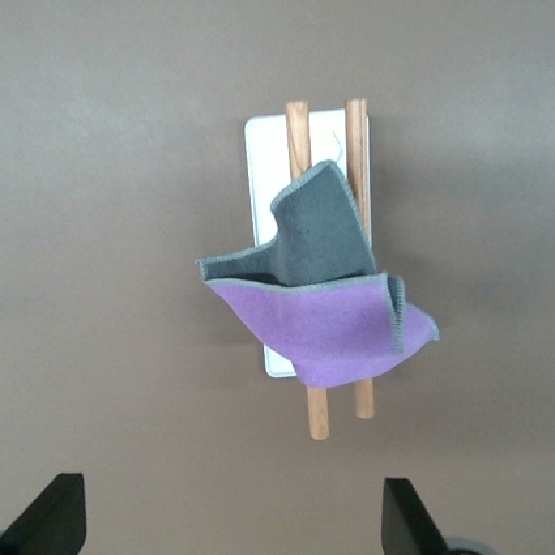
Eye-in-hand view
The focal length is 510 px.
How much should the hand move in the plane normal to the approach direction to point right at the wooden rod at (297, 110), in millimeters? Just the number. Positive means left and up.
-28, 176
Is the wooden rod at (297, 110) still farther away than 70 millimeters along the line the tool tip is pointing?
Yep.
